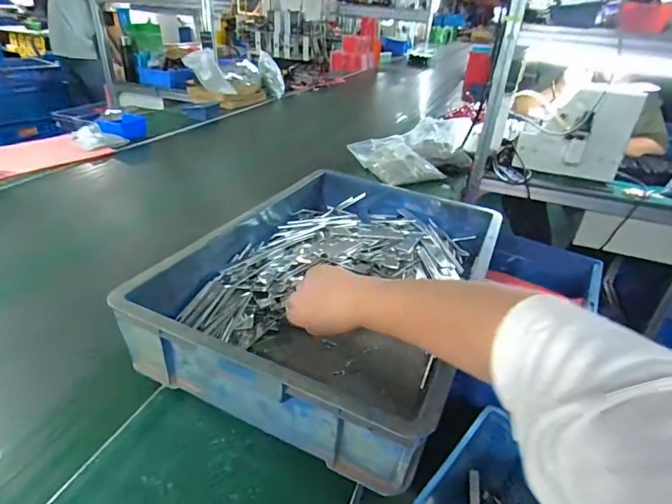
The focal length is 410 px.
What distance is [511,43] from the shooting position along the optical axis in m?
1.274

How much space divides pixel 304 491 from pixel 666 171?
1997 millimetres

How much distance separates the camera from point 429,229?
0.863m

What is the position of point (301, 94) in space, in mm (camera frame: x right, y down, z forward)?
(-235, -1059, 2784)

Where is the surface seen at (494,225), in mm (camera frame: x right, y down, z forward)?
(313, -52, 816)

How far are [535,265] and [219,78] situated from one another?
1650 millimetres

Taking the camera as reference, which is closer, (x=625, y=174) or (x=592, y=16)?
(x=592, y=16)

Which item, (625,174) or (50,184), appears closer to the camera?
(50,184)

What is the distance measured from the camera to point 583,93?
1.320 meters

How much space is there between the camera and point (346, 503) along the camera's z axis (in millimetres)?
442

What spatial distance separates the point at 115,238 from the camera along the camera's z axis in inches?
54.93

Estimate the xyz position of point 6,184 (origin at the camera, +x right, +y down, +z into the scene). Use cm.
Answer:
(-89.6, -18.3, 112.6)

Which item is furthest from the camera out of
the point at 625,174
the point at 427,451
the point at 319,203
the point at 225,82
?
the point at 225,82

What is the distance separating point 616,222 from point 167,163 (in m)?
1.616

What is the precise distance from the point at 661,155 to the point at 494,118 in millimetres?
928

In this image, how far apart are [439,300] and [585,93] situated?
1.267 meters

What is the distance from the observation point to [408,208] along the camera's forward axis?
0.927m

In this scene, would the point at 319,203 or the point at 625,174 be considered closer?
the point at 319,203

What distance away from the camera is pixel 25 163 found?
1247 mm

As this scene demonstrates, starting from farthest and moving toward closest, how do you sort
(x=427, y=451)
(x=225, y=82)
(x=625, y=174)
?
1. (x=225, y=82)
2. (x=625, y=174)
3. (x=427, y=451)

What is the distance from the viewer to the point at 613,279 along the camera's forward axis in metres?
1.976

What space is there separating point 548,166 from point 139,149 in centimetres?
144.7

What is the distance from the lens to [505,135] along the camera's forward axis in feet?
4.668
